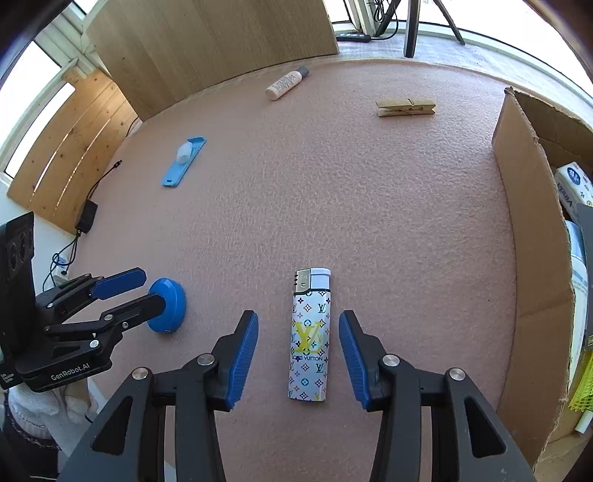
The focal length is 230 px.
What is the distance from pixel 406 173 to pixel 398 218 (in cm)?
4.0

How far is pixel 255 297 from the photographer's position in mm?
157

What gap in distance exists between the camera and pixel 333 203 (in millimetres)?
161

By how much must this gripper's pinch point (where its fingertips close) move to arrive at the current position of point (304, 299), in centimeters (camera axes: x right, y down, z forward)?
(0.3, -1.2, 0.2)

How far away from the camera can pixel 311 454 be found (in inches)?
4.22

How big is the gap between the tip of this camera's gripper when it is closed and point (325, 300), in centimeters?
1.9

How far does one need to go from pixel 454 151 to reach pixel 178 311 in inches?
10.34

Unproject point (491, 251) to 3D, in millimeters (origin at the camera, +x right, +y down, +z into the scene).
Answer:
(128, -4, 111)

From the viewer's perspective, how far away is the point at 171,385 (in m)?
0.061

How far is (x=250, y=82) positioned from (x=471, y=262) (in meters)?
0.388

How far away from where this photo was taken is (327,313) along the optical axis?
129 mm

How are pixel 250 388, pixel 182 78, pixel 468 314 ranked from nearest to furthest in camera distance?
pixel 468 314 → pixel 250 388 → pixel 182 78

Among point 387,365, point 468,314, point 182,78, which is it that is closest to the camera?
point 387,365

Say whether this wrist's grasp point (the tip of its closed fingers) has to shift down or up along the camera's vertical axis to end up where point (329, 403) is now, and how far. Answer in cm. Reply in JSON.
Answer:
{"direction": "down", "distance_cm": 5.2}

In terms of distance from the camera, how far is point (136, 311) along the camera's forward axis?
0.130 metres

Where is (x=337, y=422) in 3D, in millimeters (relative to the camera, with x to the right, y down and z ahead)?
(24, 100, 111)

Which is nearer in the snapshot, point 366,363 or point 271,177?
point 366,363

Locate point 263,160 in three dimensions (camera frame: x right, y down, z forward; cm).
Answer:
(-3.2, -9.1, 20.1)

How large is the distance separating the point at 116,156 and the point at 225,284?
0.592 meters

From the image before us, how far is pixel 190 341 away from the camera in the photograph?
16.5 cm

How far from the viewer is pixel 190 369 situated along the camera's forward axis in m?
0.067

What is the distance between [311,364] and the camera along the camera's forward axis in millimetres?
118

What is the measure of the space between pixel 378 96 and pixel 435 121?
68mm

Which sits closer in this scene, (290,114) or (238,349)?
(238,349)

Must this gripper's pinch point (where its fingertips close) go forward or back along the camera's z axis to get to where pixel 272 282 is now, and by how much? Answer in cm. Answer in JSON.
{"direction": "forward", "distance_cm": 2.7}

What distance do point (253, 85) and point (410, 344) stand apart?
1.258 ft
